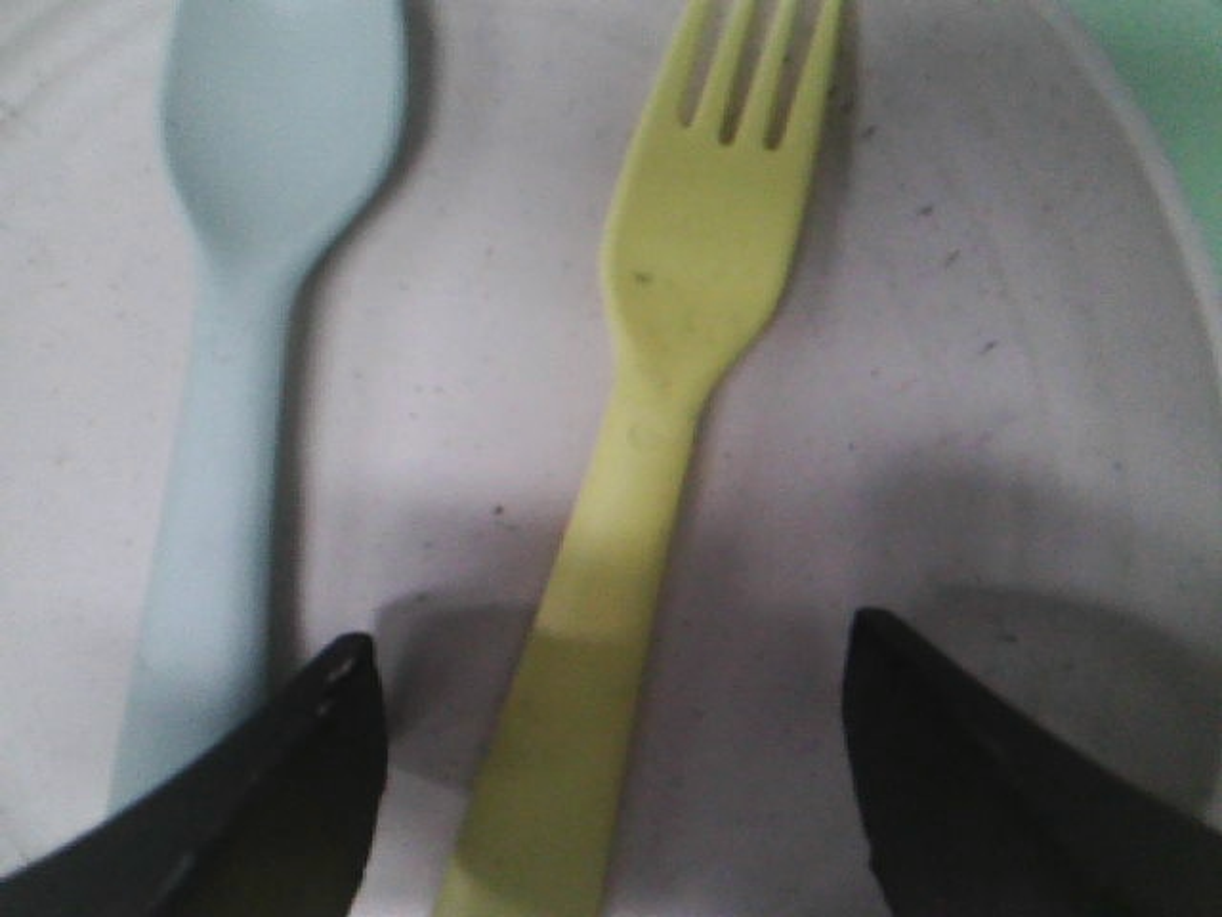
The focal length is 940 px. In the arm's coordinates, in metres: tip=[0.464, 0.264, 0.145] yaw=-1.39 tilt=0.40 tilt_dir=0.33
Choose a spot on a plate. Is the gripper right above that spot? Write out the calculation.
Plate: pixel (965, 438)
Going straight down, the gripper lands at: (632, 682)
Gap right in the image ≈ 0.046 m
Gap up in the image ≈ 0.031 m
Image right, in the arm's axes = (cos(yaw), sin(yaw)) = (cos(-1.39), sin(-1.39)) = (0.180, -0.984)
Image up, in the arm's axes = (-sin(yaw), cos(yaw)) = (0.984, 0.180)
Move = gap right * image right + gap up * image up = 0.046 * (0.180, -0.984) + 0.031 * (0.984, 0.180) = (0.039, -0.040) m
Goal = tip + move = (0.464, 0.264) + (0.039, -0.040) = (0.503, 0.224) m
Distance to move = sqrt(0.039^2 + (-0.040)^2) = 0.056 m
Lined up (within 0.02 m)? 0.056 >= 0.02, so no
